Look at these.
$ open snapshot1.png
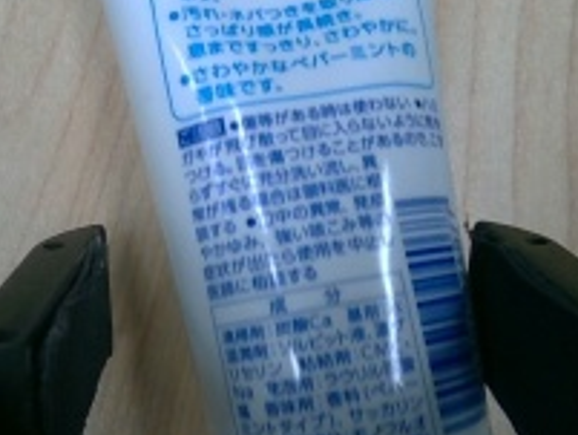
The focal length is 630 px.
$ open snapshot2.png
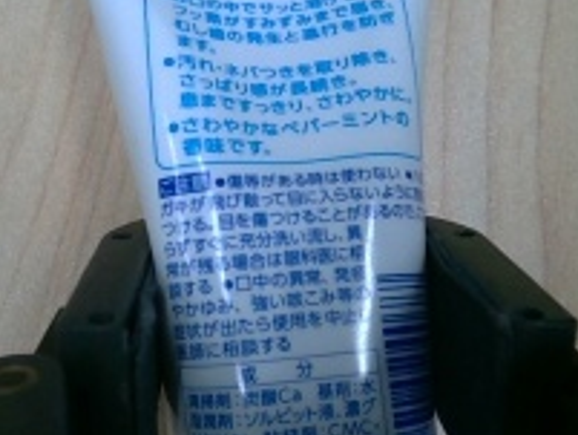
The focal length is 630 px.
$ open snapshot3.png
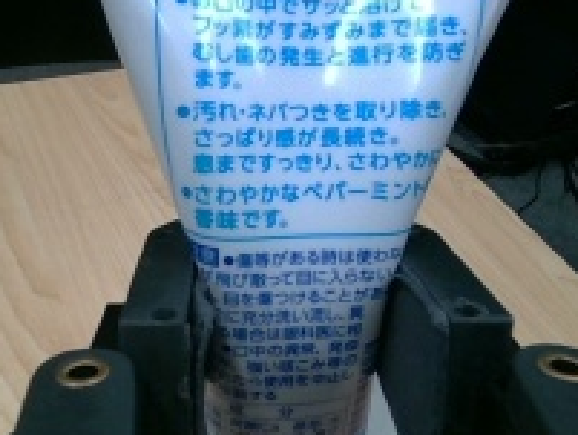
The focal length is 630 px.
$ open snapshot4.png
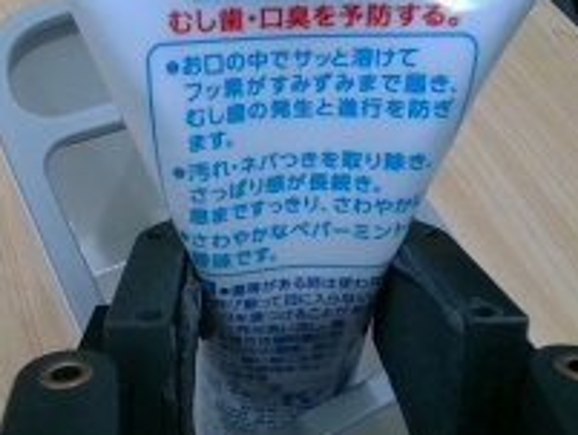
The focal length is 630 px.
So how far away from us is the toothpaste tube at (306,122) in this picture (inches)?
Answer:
about 2.9 in
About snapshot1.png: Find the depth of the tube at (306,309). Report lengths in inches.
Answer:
about 3.3 in
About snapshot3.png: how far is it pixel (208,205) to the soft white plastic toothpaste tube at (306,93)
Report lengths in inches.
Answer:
about 0.7 in
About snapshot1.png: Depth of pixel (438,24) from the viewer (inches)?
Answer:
about 4.6 in
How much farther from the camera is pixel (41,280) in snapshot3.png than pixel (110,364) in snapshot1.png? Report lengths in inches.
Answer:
9.6 in
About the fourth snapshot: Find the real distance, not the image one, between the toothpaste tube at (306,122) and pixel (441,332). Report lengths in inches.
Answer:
about 1.2 in
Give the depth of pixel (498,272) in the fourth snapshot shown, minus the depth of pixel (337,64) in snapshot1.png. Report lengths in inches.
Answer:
7.5 in
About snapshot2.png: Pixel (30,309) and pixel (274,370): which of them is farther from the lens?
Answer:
pixel (30,309)
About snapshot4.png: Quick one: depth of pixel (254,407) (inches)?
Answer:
about 3.8 in
